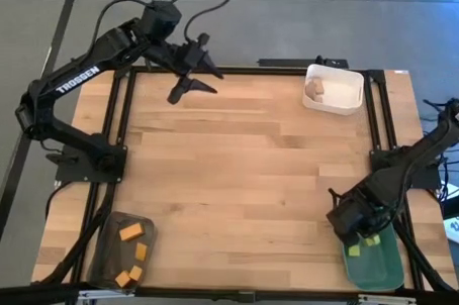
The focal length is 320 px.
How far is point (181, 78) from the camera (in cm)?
74.4
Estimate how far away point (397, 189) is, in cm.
67.0
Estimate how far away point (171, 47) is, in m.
0.722
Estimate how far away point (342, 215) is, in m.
0.711
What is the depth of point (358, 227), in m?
0.814
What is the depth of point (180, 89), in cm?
71.4
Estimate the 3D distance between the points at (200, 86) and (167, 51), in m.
0.108
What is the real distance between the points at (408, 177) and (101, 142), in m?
0.784
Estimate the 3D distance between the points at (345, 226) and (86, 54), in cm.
66.5
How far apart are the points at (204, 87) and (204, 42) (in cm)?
10.4
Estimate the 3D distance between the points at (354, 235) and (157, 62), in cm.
62.9
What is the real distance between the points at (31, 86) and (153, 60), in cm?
24.4
